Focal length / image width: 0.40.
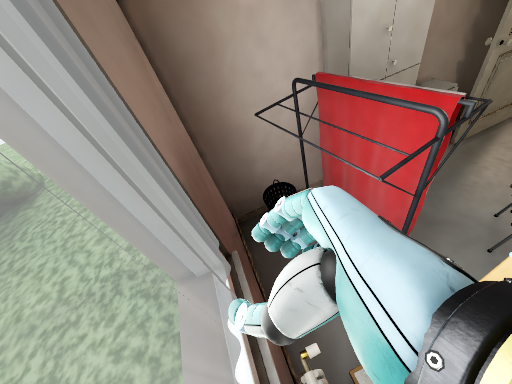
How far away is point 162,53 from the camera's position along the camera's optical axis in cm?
129.6

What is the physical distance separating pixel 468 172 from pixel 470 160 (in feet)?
0.636

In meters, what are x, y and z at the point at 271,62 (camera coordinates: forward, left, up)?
(1.527, -0.110, 0.917)

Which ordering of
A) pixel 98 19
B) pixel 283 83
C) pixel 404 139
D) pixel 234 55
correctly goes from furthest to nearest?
1. pixel 283 83
2. pixel 234 55
3. pixel 404 139
4. pixel 98 19

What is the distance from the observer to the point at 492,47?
1768 millimetres

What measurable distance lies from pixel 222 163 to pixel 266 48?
916 millimetres

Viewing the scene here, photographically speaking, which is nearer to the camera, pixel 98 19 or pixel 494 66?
pixel 98 19

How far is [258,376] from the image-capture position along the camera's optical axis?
2.444 ft

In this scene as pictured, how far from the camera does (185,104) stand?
4.943 ft

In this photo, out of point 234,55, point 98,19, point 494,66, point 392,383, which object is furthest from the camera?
point 494,66

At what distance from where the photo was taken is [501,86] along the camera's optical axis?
2087 millimetres

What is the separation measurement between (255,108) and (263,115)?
9.3cm

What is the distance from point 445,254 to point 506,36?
1815mm

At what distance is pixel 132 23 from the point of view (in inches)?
46.29

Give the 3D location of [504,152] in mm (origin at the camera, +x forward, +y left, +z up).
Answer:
(2159, -2489, 396)

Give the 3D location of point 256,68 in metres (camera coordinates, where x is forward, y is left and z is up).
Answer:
(1.518, -0.004, 0.869)

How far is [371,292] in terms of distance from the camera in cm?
6.9

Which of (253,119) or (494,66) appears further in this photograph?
(494,66)

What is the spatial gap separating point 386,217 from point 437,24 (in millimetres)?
1792

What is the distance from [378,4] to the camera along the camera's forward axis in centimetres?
122.9

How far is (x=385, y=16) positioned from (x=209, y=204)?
1.513 metres

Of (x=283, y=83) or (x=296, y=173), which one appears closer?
(x=283, y=83)

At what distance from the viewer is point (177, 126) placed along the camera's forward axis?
1.270 meters
